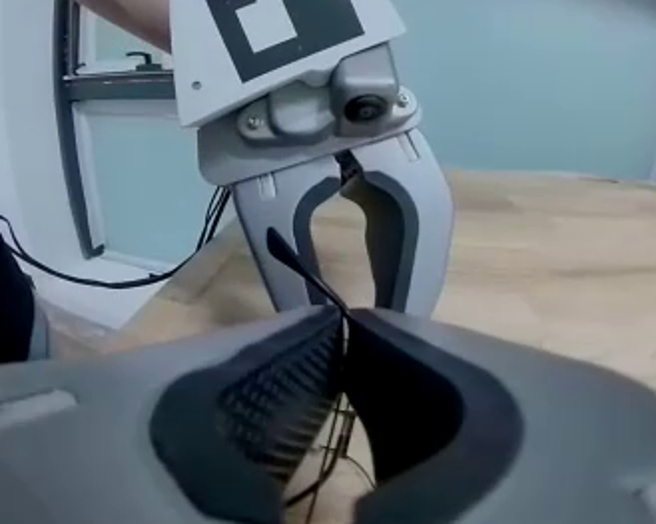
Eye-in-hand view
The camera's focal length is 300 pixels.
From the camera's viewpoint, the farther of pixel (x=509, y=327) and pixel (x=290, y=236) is pixel (x=509, y=327).
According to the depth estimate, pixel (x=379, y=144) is 0.131 metres from the camera.
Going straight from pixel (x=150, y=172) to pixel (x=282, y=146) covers 1.339 metres.
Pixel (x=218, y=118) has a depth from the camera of 0.121 metres.
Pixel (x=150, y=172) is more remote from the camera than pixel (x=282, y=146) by 1.057 metres.
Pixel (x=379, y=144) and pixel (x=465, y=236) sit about 0.241 metres from each other.
